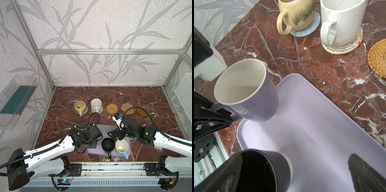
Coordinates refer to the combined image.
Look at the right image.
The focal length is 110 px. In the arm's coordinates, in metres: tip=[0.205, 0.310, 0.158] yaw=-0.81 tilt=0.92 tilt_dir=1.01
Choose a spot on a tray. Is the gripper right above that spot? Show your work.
Tray: at (318, 116)
Spot straight below the gripper: (314, 151)
Gap right in the picture ≈ 0.015 m
Gap up in the picture ≈ 0.068 m
Picture right, in the arm's axes = (cos(yaw), sin(yaw)) = (cos(-0.81), sin(-0.81)) = (0.689, -0.724)
Picture up, in the arm's axes = (-sin(yaw), cos(yaw)) = (0.724, 0.689)
Move = gap right · picture right + gap up · picture up = 0.015 · (0.689, -0.724) + 0.068 · (0.724, 0.689) = (0.060, 0.036) m
Target = tip + move = (0.205, 0.310) + (0.060, 0.036) = (0.265, 0.346) m
Length of the move = √(0.060² + 0.036²) = 0.070 m
Lined up (within 0.02 m)? 0.070 ≥ 0.02, so no
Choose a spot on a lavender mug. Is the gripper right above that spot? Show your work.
Lavender mug: at (256, 99)
Spot straight below the gripper: (314, 151)
Gap right in the picture ≈ -0.065 m
Gap up in the picture ≈ 0.071 m
Picture right, in the arm's axes = (cos(yaw), sin(yaw)) = (cos(-0.81), sin(-0.81)) = (0.689, -0.724)
Picture up, in the arm's axes = (-sin(yaw), cos(yaw)) = (0.724, 0.689)
Move = gap right · picture right + gap up · picture up = -0.065 · (0.689, -0.724) + 0.071 · (0.724, 0.689) = (0.007, 0.096) m
Target = tip + move = (0.205, 0.310) + (0.007, 0.096) = (0.212, 0.406) m
Length of the move = √(0.007² + 0.096²) = 0.096 m
Lined up (within 0.02 m)? 0.096 ≥ 0.02, so no
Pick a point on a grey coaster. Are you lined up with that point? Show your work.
Grey coaster: at (307, 30)
Spot straight below the gripper: (314, 151)
Gap right in the picture ≈ 0.008 m (measured in the arm's xy plane; from this camera angle, the point appears left of the landing spot)
Gap up in the picture ≈ 0.323 m
Picture right, in the arm's axes = (cos(yaw), sin(yaw)) = (cos(-0.81), sin(-0.81)) = (0.689, -0.724)
Picture up, in the arm's axes = (-sin(yaw), cos(yaw)) = (0.724, 0.689)
Move = gap right · picture right + gap up · picture up = 0.008 · (0.689, -0.724) + 0.323 · (0.724, 0.689) = (0.239, 0.217) m
Target = tip + move = (0.205, 0.310) + (0.239, 0.217) = (0.444, 0.527) m
Length of the move = √(0.239² + 0.217²) = 0.323 m
Lined up (within 0.02 m)? 0.323 ≥ 0.02, so no
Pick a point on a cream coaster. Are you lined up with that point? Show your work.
Cream coaster: at (351, 47)
Spot straight below the gripper: (314, 151)
Gap right in the picture ≈ 0.115 m
Gap up in the picture ≈ 0.225 m
Picture right, in the arm's axes = (cos(yaw), sin(yaw)) = (cos(-0.81), sin(-0.81)) = (0.689, -0.724)
Picture up, in the arm's axes = (-sin(yaw), cos(yaw)) = (0.724, 0.689)
Move = gap right · picture right + gap up · picture up = 0.115 · (0.689, -0.724) + 0.225 · (0.724, 0.689) = (0.242, 0.072) m
Target = tip + move = (0.205, 0.310) + (0.242, 0.072) = (0.447, 0.382) m
Length of the move = √(0.242² + 0.072²) = 0.252 m
Lined up (within 0.02 m)? 0.252 ≥ 0.02, so no
